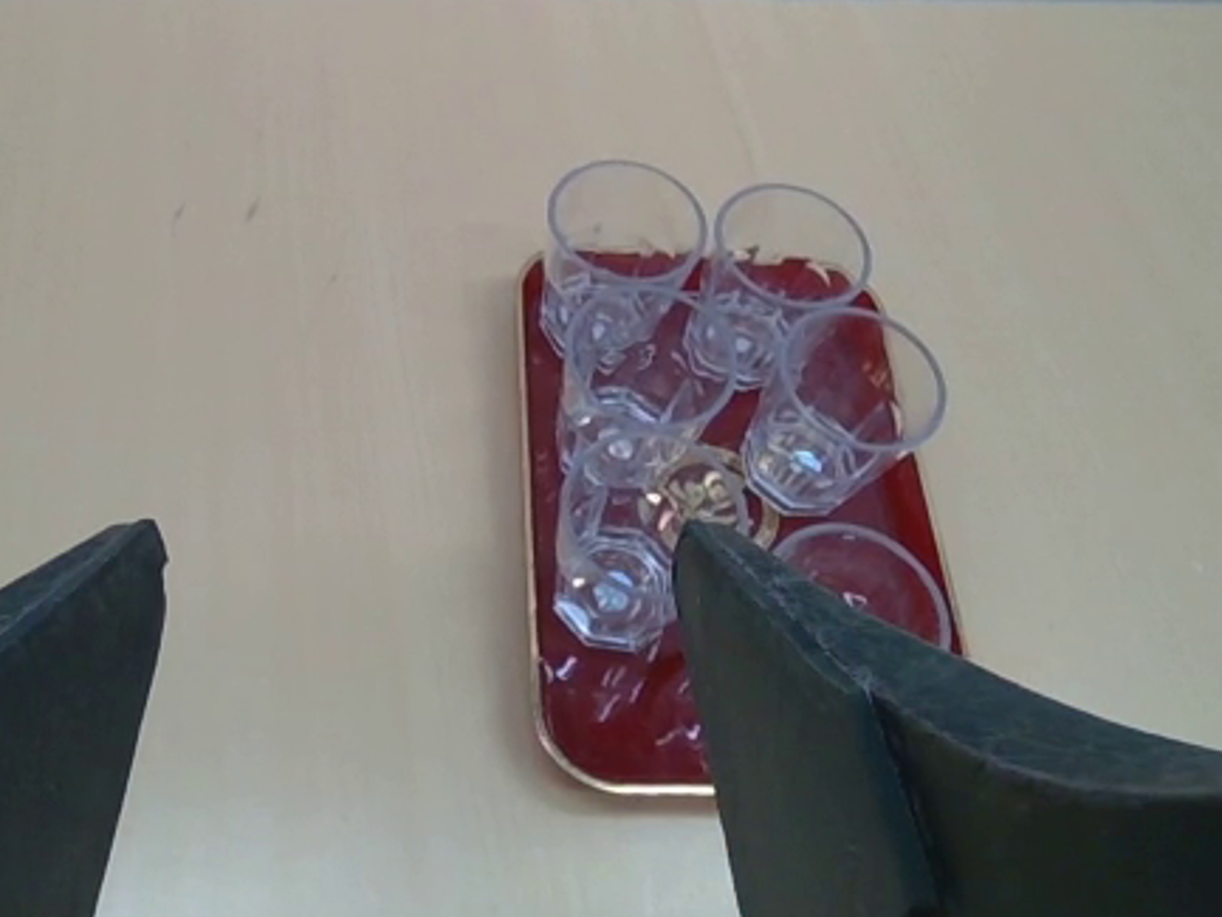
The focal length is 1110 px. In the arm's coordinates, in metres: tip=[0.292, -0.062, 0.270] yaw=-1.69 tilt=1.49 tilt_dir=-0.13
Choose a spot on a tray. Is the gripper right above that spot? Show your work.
Tray: pixel (613, 715)
Going straight down, the gripper lands at: (371, 909)
Gap right in the picture ~ 0.084 m
Gap up in the picture ~ 0.064 m
Picture right, in the arm's axes = (cos(yaw), sin(yaw)) = (cos(-1.69), sin(-1.69)) = (-0.119, -0.993)
Picture up, in the arm's axes = (-sin(yaw), cos(yaw)) = (0.993, -0.119)
Move = gap right * picture right + gap up * picture up = 0.084 * (-0.119, -0.993) + 0.064 * (0.993, -0.119) = (0.054, -0.091) m
Target = tip + move = (0.292, -0.062) + (0.054, -0.091) = (0.346, -0.153) m
Length of the move = sqrt(0.054**2 + (-0.091)**2) = 0.106 m
Lined up (within 0.02 m)? 0.106 >= 0.02, so no
